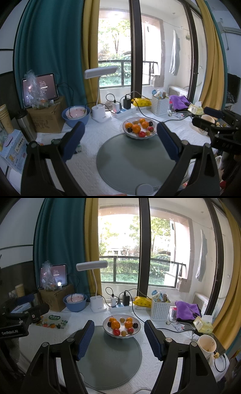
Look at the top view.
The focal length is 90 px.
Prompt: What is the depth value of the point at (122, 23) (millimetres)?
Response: about 587mm

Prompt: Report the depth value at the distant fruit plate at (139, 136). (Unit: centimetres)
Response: about 39.0cm

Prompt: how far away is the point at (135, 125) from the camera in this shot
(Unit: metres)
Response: about 0.414m

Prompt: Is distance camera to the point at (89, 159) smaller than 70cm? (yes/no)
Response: yes

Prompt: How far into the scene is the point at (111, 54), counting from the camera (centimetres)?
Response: about 71.3cm

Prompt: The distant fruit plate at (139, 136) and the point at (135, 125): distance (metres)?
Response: about 0.054m

